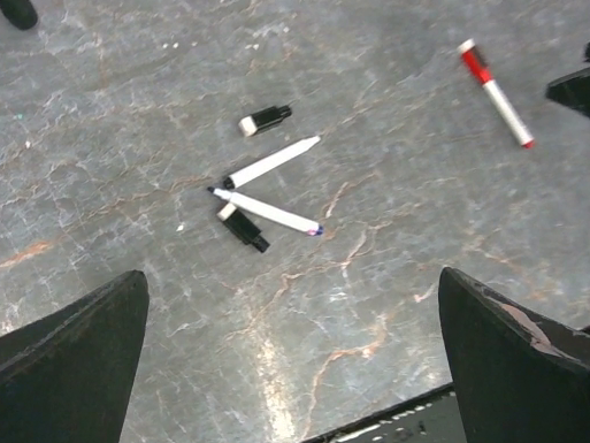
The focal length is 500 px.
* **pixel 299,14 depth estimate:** 0.396m
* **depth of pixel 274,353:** 0.338m
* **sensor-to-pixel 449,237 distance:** 0.409m
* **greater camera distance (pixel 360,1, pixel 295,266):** pixel 360,1
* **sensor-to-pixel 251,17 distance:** 0.379m
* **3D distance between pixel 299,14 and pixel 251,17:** 0.042m
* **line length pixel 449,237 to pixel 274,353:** 0.175m
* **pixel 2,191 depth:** 0.297m
